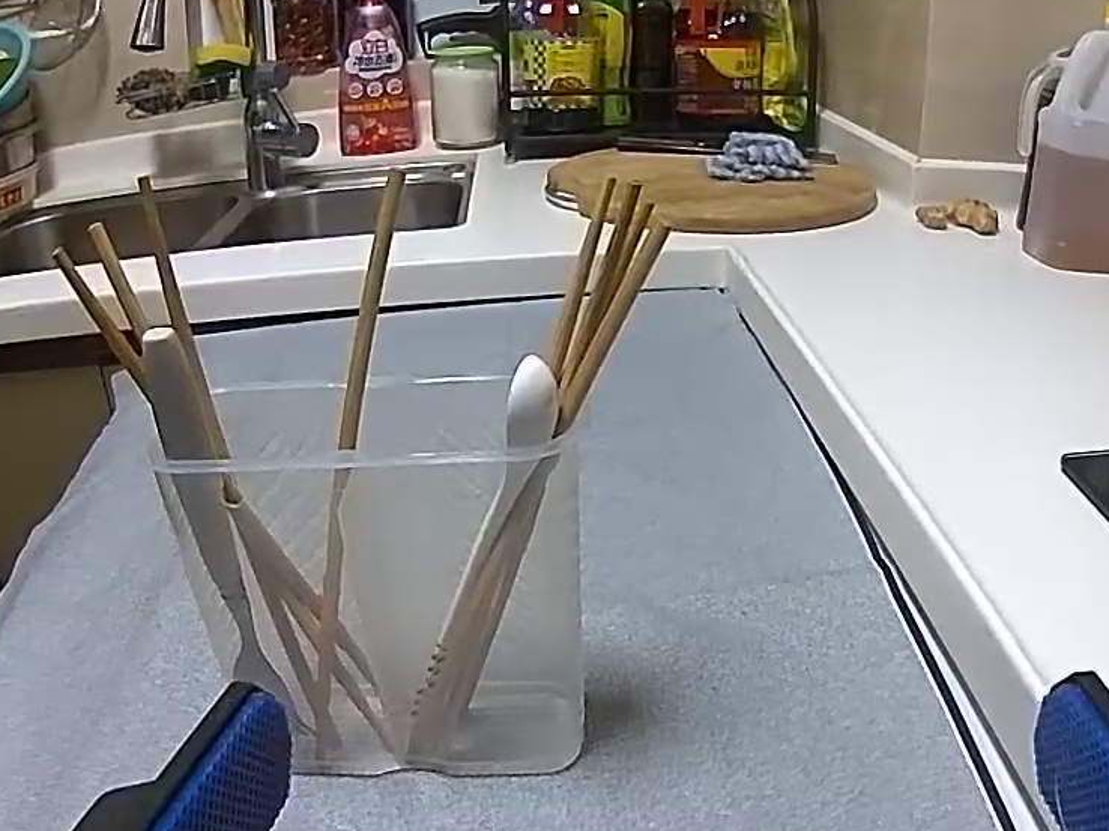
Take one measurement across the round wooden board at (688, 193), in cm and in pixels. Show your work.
Physical size: about 34.0 cm
Endpoints: (547, 184), (874, 206)
Size in pixels = sqrt((874 - 547)^2 + (206 - 184)^2) = 328 px
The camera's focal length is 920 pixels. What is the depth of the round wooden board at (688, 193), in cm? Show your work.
Distance = focal length * physical size / size in pixels = 920 * 34.0 / 328 = 95.4 cm
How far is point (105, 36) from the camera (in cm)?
107.2
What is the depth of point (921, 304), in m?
0.673
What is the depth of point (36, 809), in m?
0.303
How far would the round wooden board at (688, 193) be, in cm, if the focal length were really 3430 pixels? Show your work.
Distance = focal length * physical size / size in pixels = 3430 * 34.0 / 328 = 355.5 cm
